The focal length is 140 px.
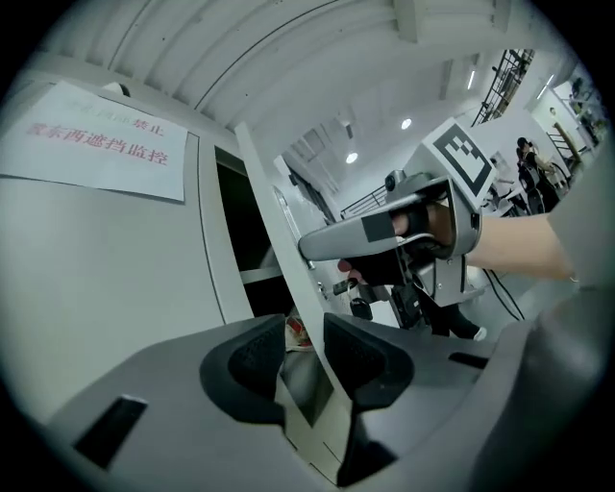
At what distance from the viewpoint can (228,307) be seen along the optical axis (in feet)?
0.368

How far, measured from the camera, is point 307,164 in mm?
4416

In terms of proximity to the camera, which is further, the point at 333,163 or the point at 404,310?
the point at 333,163

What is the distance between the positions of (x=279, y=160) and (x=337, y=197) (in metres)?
4.475

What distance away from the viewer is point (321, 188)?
17.916ft

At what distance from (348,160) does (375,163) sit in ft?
4.003

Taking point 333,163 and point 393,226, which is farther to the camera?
point 333,163

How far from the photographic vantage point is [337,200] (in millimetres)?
6209

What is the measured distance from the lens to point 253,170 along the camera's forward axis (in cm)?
13.2

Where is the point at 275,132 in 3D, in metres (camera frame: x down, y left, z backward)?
(-0.850, 0.240, -0.965)

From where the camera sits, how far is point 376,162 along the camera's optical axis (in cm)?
537.0

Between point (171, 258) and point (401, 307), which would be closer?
point (171, 258)

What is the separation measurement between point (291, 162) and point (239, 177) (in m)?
4.095

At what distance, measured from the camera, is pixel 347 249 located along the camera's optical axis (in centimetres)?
10.7

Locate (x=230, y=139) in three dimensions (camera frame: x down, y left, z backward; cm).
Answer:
(-81.6, 60.9, -95.1)

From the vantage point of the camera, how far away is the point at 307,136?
12.263 ft

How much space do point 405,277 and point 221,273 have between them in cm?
18.4

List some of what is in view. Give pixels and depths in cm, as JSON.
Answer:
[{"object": "ajar door", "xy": [271, 222], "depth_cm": 12.1}]
